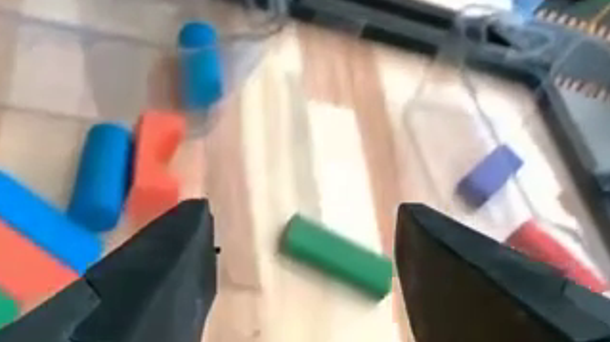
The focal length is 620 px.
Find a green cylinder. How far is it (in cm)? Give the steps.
Location: (335, 256)
Endpoints: (283, 229), (390, 283)
Size in pixels = √((390 - 283)² + (283 - 229)²) = 120 px
Physical size ≈ 7.7 cm
Distance from the camera = focal length · physical size / size in pixels = 620 · 7.7 / 120 = 39.8 cm
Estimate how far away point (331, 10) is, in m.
0.589
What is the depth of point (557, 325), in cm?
6.1
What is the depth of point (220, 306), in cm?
35.7
